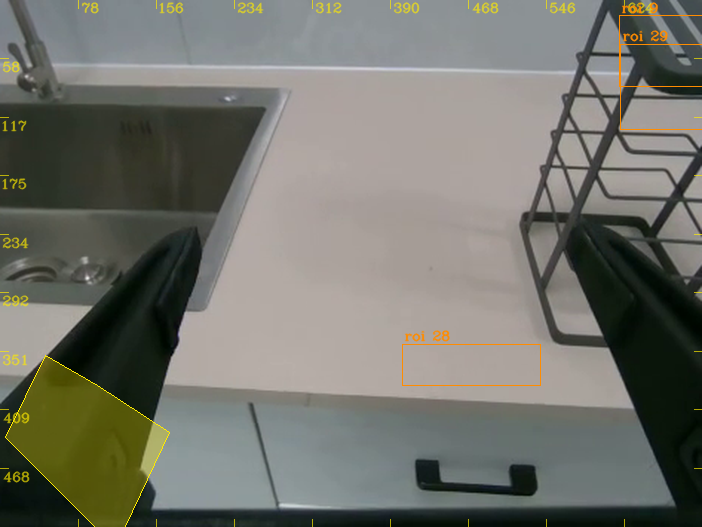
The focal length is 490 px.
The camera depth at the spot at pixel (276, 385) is 32.7 centimetres.
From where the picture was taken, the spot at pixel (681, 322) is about 9.1 centimetres away.
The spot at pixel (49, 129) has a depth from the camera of 66.3 centimetres.
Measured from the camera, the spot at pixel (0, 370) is 33.7 centimetres away.
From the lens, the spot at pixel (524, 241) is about 43.1 centimetres away.
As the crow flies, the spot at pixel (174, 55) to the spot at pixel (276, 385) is 61.7 centimetres.
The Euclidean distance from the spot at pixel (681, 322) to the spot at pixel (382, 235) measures 35.7 centimetres.
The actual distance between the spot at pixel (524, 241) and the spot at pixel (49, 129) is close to 63.4 centimetres.
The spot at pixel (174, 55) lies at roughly 74.2 centimetres from the camera.
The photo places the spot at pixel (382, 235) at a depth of 44.4 centimetres.
